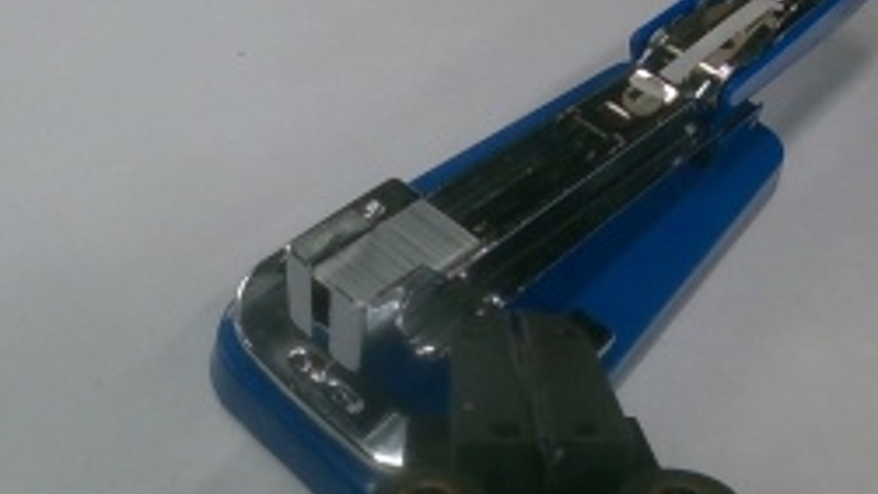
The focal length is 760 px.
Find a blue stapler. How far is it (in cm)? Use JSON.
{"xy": [578, 215], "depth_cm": 13.3}
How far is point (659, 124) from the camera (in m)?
0.146
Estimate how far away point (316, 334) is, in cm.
11.0
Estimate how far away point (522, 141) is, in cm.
14.0
